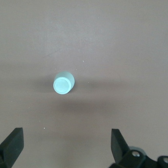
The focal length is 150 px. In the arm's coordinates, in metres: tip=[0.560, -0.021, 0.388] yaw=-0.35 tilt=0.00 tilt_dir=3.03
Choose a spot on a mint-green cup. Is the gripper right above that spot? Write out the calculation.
Mint-green cup: at (63, 83)
Spot straight below the gripper: (75, 81)
Offset right in the image ≈ -0.034 m
Offset up in the image ≈ 0.009 m
Image right, in the arm's axes = (cos(yaw), sin(yaw)) = (cos(-0.35), sin(-0.35)) = (0.939, -0.343)
Image up, in the arm's axes = (-sin(yaw), cos(yaw)) = (0.343, 0.939)
Move = offset right * image right + offset up * image up = -0.034 * (0.939, -0.343) + 0.009 * (0.343, 0.939) = (-0.029, 0.020) m
Goal = tip + move = (0.560, -0.021) + (-0.029, 0.020) = (0.531, -0.001) m
Length of the move = sqrt((-0.029)^2 + 0.020^2) = 0.035 m
Lined up (within 0.02 m)? 0.035 >= 0.02, so no
